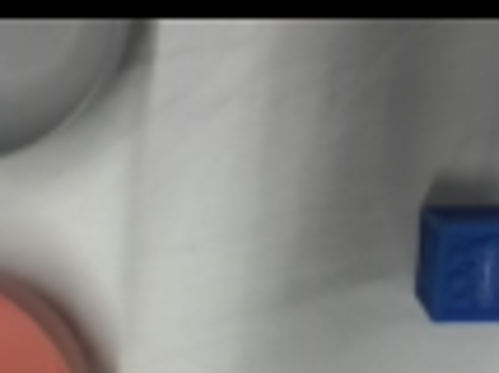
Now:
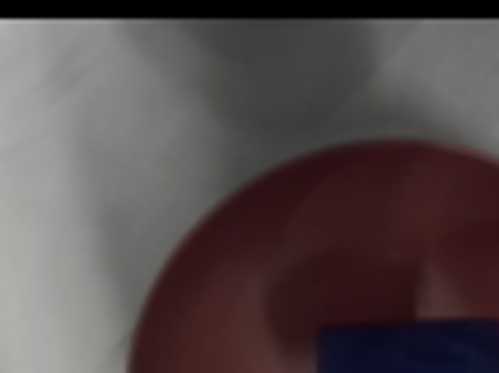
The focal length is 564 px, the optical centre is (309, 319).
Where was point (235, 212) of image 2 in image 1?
out of view
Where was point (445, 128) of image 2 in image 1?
[62, 248]
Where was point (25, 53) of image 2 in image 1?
out of view
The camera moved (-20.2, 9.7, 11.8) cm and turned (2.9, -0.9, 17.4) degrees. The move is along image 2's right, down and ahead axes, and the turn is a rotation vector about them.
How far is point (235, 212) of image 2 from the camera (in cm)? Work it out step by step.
Same point in image 1: out of view, so can't triangulate
Estimated depth ~ 18.1 cm
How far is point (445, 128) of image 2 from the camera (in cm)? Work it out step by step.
Same point in image 1: (62, 248)
Lens distortion: small
Corrected for the turn = (62, 248) rotated by (-2.9, 0.9, -17.4) degrees = (67, 352)
Disparity in x = 67 - 445 = -378 px
Pixels from centre = 67 - 309 = -242 px
Depth = (focal length * move right - pixels from centre * move ahead) / disparity = (564 * (-20.2) - (-242) * 11.8) / (-378) = (-11392.8 - (-2855.6)) / (-378) = -8537.2 / (-378) = 22.6 cm
